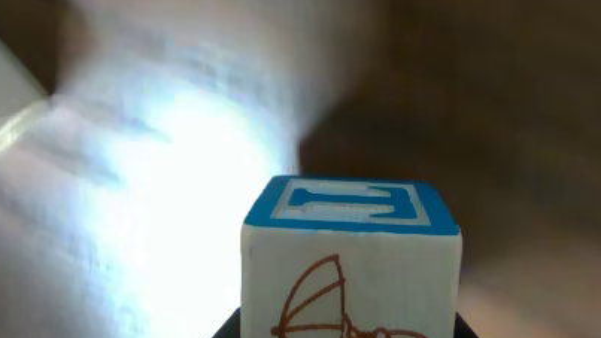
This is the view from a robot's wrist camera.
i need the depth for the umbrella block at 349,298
6.8 cm
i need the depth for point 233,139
9.8 cm
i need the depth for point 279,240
6.8 cm
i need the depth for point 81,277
11.7 cm
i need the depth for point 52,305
12.1 cm
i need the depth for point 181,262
11.1 cm
